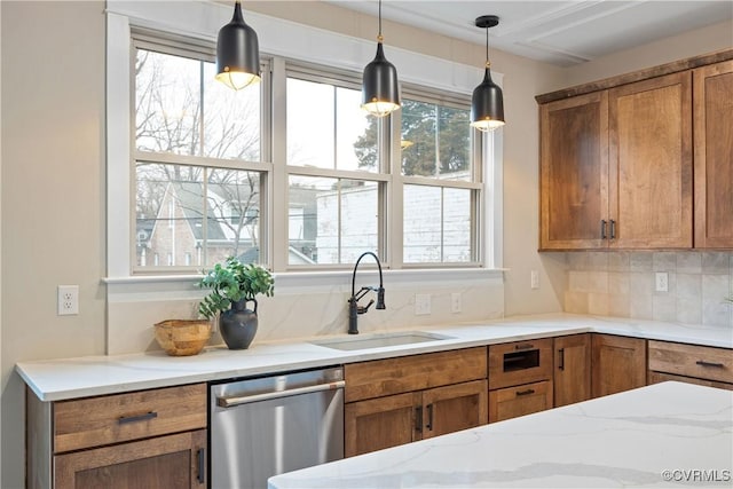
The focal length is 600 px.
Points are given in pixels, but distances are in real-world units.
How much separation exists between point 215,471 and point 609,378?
215cm

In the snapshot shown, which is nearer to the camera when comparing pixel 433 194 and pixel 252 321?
pixel 252 321

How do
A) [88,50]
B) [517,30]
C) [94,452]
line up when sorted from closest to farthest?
[94,452] < [88,50] < [517,30]

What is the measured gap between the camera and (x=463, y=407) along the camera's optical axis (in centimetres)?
283

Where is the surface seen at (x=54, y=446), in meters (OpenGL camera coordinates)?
(-0.94, -0.61, -1.83)

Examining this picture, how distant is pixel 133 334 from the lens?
2.49 m

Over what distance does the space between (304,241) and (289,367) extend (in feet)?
2.99

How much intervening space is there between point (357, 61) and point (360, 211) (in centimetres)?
78

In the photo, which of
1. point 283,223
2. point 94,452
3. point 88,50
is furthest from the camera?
point 283,223

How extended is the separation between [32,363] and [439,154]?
235 cm

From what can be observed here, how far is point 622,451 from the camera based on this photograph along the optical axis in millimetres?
1216

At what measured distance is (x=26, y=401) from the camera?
7.43 ft

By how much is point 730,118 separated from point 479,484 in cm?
275

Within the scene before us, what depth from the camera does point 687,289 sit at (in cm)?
349

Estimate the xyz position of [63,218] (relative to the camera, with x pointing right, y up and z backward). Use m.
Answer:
(-1.19, 0.10, -2.38)

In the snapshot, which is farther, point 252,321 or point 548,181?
point 548,181

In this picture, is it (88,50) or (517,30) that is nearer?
(88,50)

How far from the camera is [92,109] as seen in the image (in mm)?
2441

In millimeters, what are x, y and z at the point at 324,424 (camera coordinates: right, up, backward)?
(-162, -698, -2342)

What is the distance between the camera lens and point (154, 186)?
264cm

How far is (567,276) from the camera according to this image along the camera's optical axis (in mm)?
4152

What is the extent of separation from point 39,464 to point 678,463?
1.94 meters

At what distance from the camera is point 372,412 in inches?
98.0
